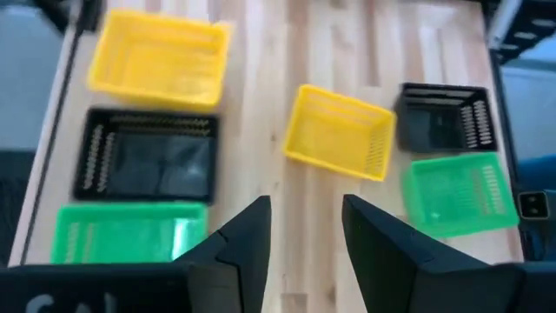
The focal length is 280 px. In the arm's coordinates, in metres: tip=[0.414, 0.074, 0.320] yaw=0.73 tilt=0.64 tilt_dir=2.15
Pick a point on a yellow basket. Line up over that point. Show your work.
Yellow basket: at (161, 53)
Going straight down, the gripper lands at: (263, 233)
Offset right in the image ~ -0.155 m
Offset up in the image ~ 0.246 m
Image right, in the arm's axes = (cos(yaw), sin(yaw)) = (cos(0.73), sin(0.73)) = (0.745, 0.667)
Image up, in the arm's axes = (-sin(yaw), cos(yaw)) = (-0.667, 0.745)
Move = offset right * image right + offset up * image up = -0.155 * (0.745, 0.667) + 0.246 * (-0.667, 0.745) = (-0.280, 0.080) m
Target = tip + move = (0.414, 0.074) + (-0.280, 0.080) = (0.134, 0.154) m
Distance to move = sqrt((-0.280)**2 + 0.080**2) = 0.291 m
Already lined up (within 0.02 m)? 0.291 >= 0.02, so no
